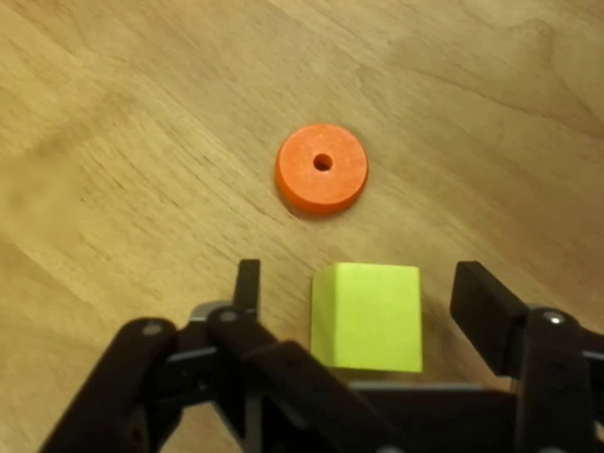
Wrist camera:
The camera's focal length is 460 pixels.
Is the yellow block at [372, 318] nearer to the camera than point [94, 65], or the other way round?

the yellow block at [372, 318]

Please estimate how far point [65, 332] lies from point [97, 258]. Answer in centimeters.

3.0cm

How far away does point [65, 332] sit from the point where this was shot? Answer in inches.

6.6in

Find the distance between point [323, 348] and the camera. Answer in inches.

6.3in

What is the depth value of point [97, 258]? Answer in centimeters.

17.7cm

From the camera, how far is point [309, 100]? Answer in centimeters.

20.3cm

